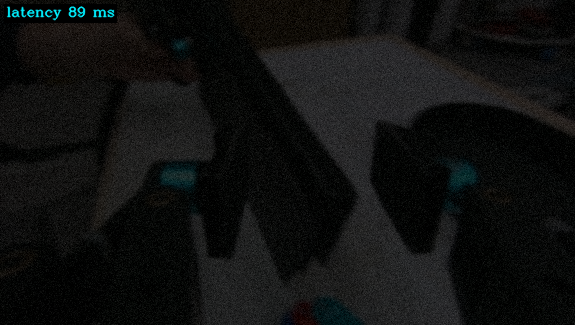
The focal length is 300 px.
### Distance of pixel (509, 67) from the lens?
Estimated at 2110 millimeters.

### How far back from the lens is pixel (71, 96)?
I'd estimate 1924 millimeters.

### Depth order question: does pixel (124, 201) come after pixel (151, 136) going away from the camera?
no

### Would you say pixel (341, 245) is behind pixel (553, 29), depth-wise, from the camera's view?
no

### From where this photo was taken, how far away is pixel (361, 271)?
It's roughly 211 millimeters from the lens.

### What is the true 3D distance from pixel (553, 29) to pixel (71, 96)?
Close to 3485 millimeters.

